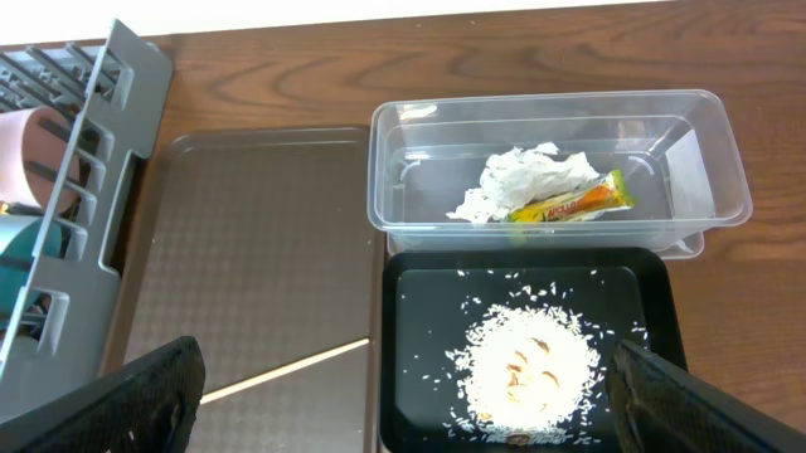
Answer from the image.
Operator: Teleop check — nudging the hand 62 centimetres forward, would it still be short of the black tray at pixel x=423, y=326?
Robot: no
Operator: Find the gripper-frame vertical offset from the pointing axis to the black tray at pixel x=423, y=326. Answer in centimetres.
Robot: down by 19.9
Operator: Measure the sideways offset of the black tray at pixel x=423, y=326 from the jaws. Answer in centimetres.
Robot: right by 2.3
